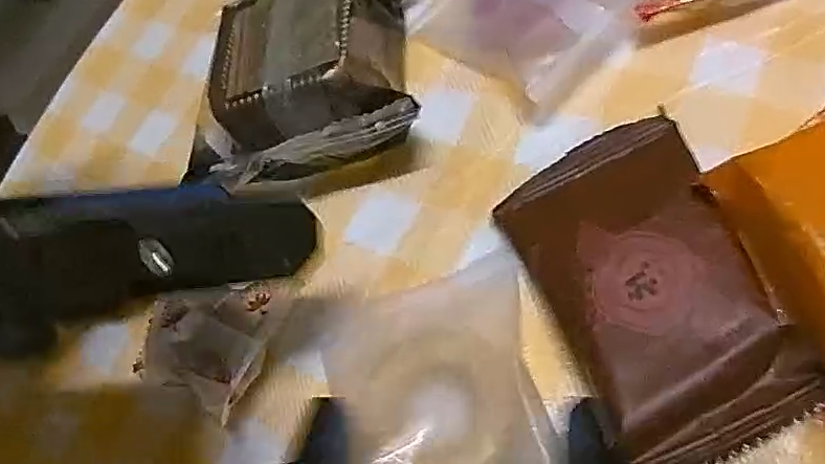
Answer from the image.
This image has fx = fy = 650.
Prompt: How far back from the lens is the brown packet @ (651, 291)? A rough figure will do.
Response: about 0.14m

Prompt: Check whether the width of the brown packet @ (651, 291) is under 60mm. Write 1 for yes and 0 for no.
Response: 1

